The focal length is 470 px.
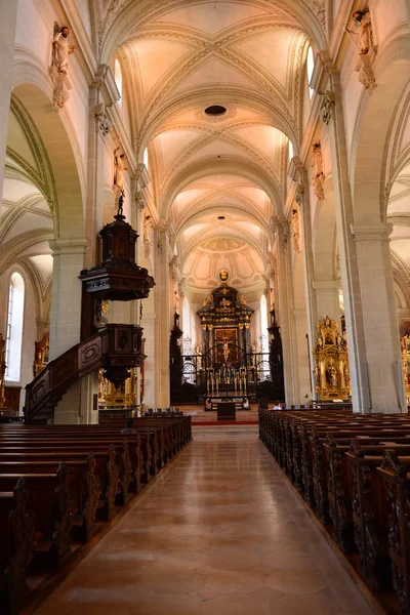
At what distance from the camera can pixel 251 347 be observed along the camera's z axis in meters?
30.2

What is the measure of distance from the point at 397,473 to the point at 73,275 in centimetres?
875

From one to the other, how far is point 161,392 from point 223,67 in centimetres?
1195

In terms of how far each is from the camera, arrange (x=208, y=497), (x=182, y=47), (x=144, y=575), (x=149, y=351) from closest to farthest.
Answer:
(x=144, y=575), (x=208, y=497), (x=182, y=47), (x=149, y=351)

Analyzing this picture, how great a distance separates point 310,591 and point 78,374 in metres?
6.99

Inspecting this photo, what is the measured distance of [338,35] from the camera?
9.78 metres

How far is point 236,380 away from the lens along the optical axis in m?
25.6

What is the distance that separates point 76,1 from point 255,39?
5.86 meters

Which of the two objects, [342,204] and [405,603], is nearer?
[405,603]

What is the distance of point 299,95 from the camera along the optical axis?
1471 cm

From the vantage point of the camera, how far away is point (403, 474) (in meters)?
2.15

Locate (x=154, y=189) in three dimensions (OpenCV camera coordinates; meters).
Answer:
(-2.11, -4.93, 19.62)

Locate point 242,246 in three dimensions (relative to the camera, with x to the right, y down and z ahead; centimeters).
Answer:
(254, -413, 3194)

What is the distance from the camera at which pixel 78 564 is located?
3.03 m

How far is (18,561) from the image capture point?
230 centimetres

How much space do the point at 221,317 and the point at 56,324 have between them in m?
21.8

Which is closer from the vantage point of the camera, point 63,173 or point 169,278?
point 63,173

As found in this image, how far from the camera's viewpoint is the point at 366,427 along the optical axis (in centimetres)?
475

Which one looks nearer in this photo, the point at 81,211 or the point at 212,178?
the point at 81,211

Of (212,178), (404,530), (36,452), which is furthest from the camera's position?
(212,178)

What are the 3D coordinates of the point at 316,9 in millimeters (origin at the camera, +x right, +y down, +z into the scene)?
(2546, -6816, 10789)

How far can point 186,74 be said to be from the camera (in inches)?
580

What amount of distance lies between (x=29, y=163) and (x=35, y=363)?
11.8 m
